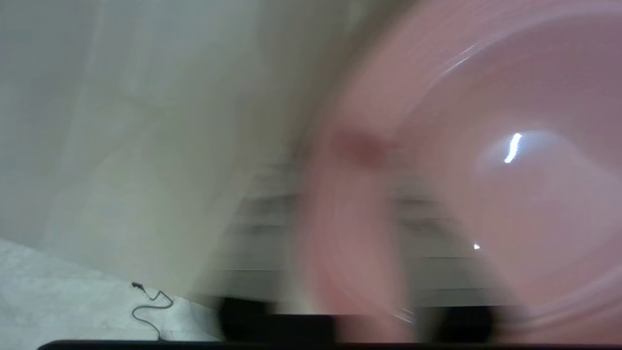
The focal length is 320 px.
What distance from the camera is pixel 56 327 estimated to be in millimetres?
1478

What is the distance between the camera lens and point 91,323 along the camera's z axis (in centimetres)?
147.5

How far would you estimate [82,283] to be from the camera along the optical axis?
134.4cm

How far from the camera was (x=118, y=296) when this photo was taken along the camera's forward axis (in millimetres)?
1385

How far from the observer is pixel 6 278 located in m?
1.339

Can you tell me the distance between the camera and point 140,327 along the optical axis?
58.24 inches

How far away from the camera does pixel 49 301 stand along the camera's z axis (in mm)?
1401
